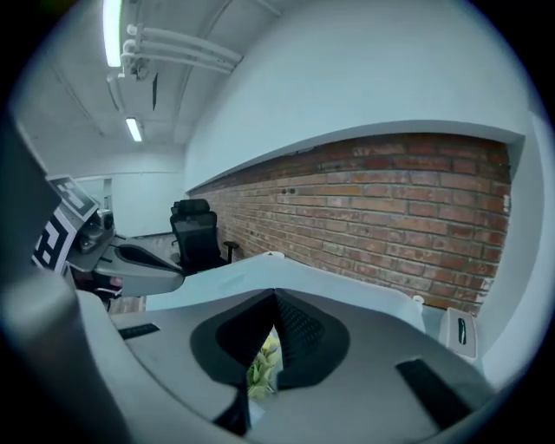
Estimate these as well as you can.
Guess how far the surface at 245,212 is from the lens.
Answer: 116.0 cm
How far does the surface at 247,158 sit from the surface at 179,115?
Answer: 289.9 cm
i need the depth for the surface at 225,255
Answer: 160.0 cm
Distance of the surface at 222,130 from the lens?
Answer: 115.0 cm
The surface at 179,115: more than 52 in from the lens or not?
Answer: yes
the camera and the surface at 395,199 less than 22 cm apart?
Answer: no
